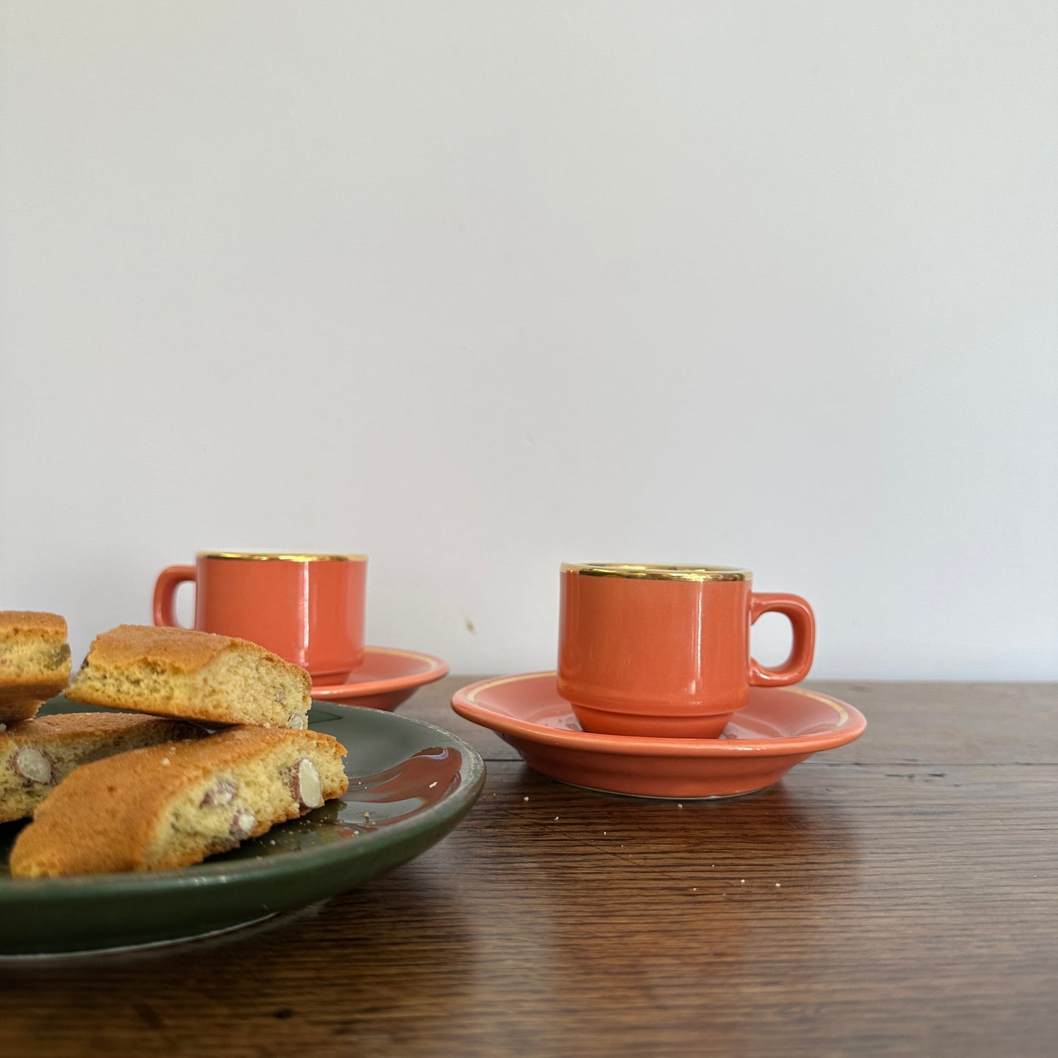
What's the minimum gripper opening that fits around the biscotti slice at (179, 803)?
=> 2.7 centimetres or so.
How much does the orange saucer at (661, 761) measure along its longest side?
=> It measures roughly 11.8 centimetres.
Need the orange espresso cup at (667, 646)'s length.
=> around 7.8 centimetres
